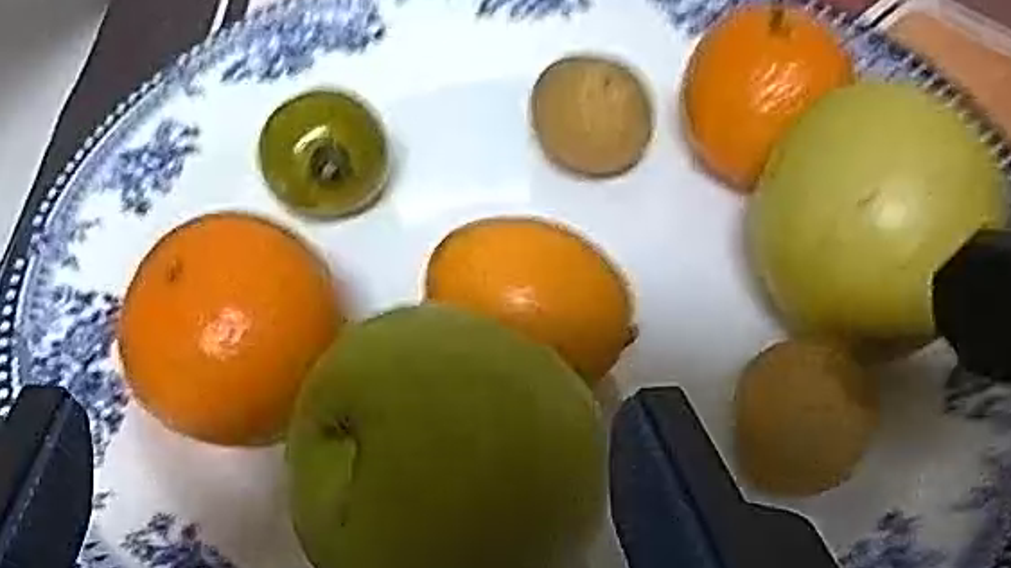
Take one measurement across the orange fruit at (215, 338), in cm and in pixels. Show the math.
True size: about 3.9 cm
Opposite edges: (169, 424), (277, 225)
Size in the image = sqrt((277 - 169)^2 + (424 - 225)^2) = 226 px
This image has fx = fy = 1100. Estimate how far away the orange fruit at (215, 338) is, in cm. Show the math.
Depth = focal length * true size / size in the image = 1100 * 3.9 / 226 = 19.0 cm
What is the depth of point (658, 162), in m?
0.238
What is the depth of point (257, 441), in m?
0.182
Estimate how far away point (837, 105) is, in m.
0.185
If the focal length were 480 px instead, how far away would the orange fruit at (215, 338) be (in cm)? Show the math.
Depth = focal length * true size / size in the image = 480 * 3.9 / 226 = 8.3 cm
